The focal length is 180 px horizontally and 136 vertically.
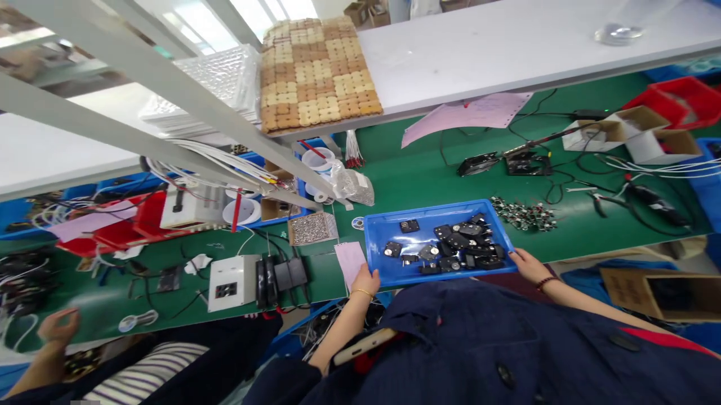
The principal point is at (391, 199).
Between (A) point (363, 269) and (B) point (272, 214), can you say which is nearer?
(A) point (363, 269)

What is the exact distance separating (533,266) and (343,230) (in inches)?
23.57

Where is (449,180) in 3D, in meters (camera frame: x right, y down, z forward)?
(0.236, -0.102, 0.740)

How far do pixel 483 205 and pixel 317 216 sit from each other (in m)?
0.58

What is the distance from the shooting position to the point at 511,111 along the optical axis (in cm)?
33.6

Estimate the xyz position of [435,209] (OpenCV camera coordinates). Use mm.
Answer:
(151, 46, 633)

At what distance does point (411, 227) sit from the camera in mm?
650

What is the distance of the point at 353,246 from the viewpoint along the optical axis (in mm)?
665

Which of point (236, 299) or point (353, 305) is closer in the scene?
point (353, 305)

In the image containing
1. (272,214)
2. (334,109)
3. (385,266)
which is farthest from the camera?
(272,214)

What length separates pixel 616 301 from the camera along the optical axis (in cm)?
92.9

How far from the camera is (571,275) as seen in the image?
116.8 centimetres

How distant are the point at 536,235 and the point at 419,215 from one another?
0.40 m

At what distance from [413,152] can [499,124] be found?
47.3 centimetres

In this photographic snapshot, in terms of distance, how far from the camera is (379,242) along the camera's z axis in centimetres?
63.7

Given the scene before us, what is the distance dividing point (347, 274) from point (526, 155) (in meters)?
0.86

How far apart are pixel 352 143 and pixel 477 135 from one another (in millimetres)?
543

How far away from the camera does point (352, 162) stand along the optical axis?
77.7 cm

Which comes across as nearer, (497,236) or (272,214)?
(497,236)

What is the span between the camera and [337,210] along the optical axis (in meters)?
0.73

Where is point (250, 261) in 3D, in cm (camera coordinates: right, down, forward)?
(-50.3, 29.4, 64.5)

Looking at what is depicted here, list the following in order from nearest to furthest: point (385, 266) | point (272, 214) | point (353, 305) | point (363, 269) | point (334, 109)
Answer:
point (334, 109) < point (353, 305) < point (363, 269) < point (385, 266) < point (272, 214)

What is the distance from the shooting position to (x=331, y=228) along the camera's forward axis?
0.65 metres
